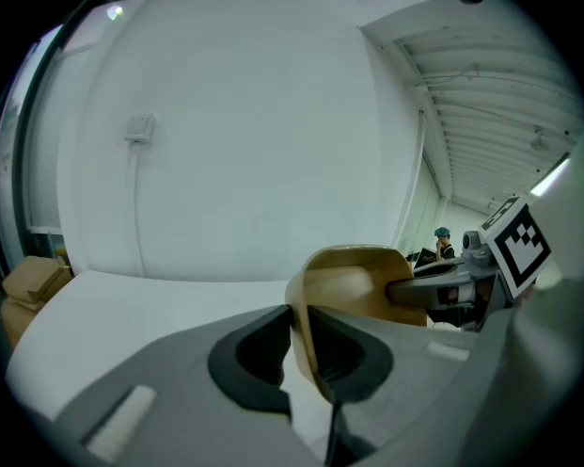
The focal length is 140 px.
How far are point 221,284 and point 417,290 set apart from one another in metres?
0.532

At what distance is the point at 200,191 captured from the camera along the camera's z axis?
40.8 centimetres

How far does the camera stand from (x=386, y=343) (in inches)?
1.86

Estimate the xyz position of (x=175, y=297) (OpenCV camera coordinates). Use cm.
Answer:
(-35.9, 19.7, 34.2)

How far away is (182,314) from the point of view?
301 mm

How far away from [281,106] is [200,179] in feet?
1.259

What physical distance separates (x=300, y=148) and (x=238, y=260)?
1.687ft

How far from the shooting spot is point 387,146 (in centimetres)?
76.6

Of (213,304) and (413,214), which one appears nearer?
(213,304)

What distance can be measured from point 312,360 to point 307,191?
0.586m

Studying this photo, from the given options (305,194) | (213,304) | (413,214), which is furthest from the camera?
(413,214)

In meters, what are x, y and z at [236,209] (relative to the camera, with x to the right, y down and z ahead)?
(-0.199, -0.086, 0.487)

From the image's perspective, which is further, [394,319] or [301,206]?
[301,206]

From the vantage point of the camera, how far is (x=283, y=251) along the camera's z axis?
0.648 m

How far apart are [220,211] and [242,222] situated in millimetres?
89

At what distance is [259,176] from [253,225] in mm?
184

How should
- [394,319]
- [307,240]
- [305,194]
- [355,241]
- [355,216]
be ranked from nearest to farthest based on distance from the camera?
[394,319]
[305,194]
[307,240]
[355,216]
[355,241]

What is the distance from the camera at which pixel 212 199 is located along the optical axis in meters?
0.434

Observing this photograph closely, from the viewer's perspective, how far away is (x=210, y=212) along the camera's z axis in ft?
1.463

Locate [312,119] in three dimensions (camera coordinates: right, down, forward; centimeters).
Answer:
(8.3, -46.7, 48.6)

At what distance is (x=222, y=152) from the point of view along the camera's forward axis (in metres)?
0.397

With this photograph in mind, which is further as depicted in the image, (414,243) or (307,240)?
(414,243)

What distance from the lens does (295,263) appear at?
2.322 ft
